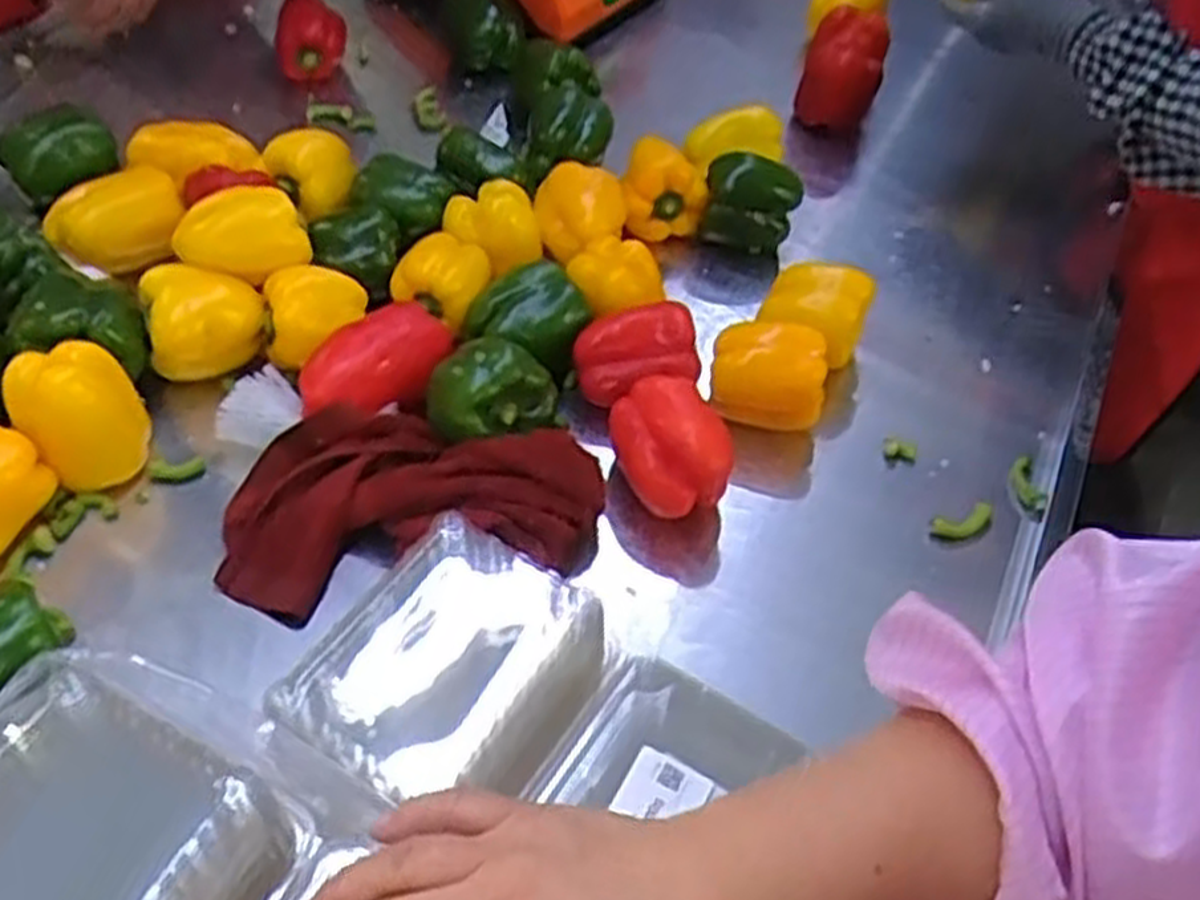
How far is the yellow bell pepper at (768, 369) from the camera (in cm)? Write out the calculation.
Edge pixels: (710, 376), (828, 376)
Actual size ≈ 8.8 cm
Apparent size = 828 - 710 = 118 px
Focal length ≈ 1060 px
Distance from the camera = focal length × actual size / apparent size = 1060 × 8.8 / 118 = 79.1 cm
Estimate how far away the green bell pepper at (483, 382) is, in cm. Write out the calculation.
Edge pixels: (425, 393), (558, 393)
Actual size ≈ 9.1 cm
Apparent size = 558 - 425 = 133 px
Distance from the camera = focal length × actual size / apparent size = 1060 × 9.1 / 133 = 72.5 cm
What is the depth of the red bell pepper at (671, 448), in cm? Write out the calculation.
Edge pixels: (671, 377), (671, 520)
Actual size ≈ 9.9 cm
Apparent size = 520 - 377 = 143 px
Distance from the camera = focal length × actual size / apparent size = 1060 × 9.9 / 143 = 73.4 cm
